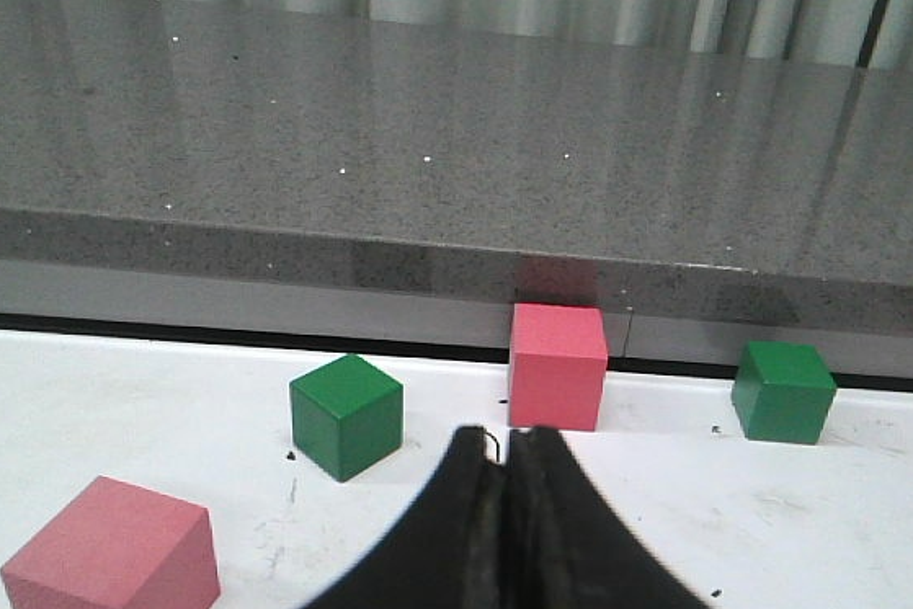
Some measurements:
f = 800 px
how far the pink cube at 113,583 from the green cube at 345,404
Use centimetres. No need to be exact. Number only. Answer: 15
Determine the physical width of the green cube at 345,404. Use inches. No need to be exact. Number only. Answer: 3
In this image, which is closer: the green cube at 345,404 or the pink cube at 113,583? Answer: pink cube
